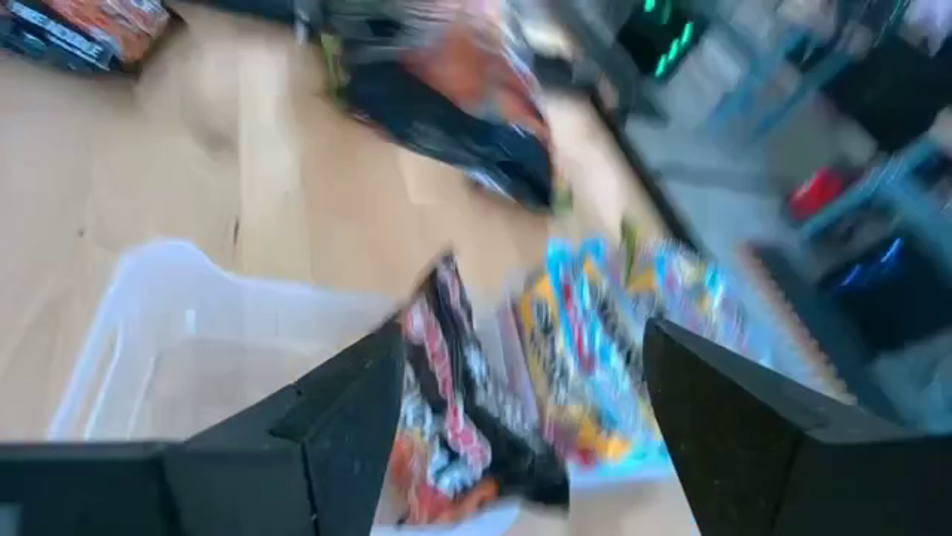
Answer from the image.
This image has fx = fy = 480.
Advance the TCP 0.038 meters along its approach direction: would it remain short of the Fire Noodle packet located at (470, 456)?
yes

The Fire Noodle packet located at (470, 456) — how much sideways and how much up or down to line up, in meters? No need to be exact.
0.01 to the left, 0.10 down

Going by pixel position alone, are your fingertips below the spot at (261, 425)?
no

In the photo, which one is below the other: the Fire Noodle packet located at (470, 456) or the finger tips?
the Fire Noodle packet located at (470, 456)

